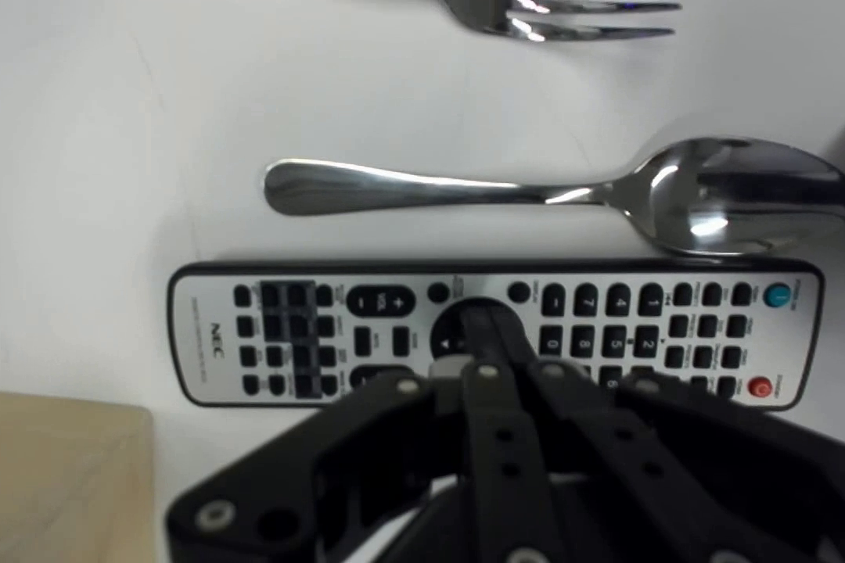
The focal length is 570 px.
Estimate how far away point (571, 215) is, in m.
0.192
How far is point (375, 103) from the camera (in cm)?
18.4
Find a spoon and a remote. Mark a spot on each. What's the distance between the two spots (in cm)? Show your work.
Spoon: pixel (725, 196), depth ≈ 17.5 cm
Remote: pixel (287, 331), depth ≈ 19.3 cm
Difference across the image ≈ 14.3 cm
Depth difference = 19.3 - 17.5 = 1.8 cm
Total distance = √(difference across the image² + depth difference²) = √(14.3² + 1.8²) = 14.4 cm
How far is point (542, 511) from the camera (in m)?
0.078
